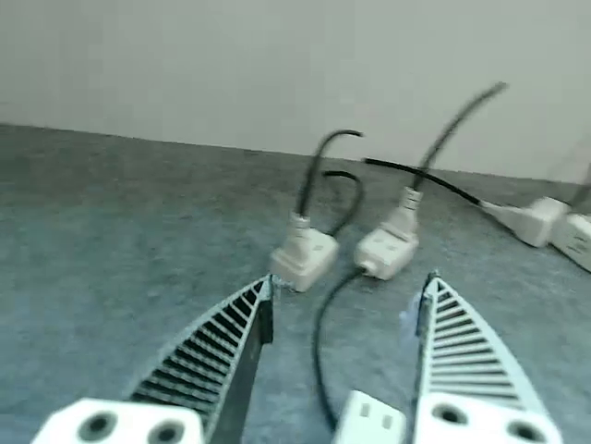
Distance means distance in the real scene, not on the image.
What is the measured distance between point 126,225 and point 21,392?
0.141 meters

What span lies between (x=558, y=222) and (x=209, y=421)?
382 mm

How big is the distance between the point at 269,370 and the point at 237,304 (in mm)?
148

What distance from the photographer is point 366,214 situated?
15.08 inches

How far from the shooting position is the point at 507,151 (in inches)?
17.54

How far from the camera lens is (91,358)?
24.3cm

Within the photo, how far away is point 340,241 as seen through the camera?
35.0cm

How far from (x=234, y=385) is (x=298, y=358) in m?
0.175

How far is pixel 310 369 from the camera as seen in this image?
255 millimetres

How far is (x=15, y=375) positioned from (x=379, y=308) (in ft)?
0.743

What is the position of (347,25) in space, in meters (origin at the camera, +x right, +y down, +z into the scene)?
(0.046, -0.173, 0.370)

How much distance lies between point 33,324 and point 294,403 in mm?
165

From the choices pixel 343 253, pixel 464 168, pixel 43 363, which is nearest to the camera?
pixel 43 363

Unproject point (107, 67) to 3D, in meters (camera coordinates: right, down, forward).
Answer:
(-0.178, -0.145, 0.396)

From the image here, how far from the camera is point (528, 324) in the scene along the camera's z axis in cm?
30.5

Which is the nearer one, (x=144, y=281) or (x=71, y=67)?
(x=144, y=281)

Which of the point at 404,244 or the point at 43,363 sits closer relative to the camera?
the point at 43,363

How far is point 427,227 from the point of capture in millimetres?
381

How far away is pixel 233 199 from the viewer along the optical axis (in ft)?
1.228

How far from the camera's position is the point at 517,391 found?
8.0 centimetres

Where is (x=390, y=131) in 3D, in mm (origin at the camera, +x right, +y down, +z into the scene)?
(98, -94, 433)

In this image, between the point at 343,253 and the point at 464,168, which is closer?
the point at 343,253

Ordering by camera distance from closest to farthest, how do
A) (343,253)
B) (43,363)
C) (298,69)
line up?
(43,363)
(343,253)
(298,69)
